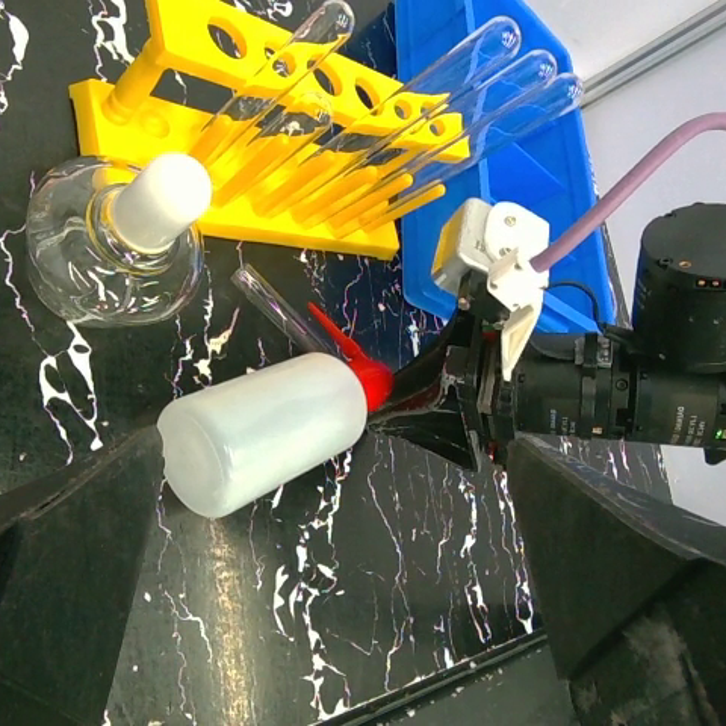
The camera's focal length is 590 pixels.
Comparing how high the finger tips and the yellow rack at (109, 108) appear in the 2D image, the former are lower.
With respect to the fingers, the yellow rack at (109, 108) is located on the left.
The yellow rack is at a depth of 0.30 metres.
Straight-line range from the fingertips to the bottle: 0.13 metres.
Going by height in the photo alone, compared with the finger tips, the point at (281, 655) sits lower.
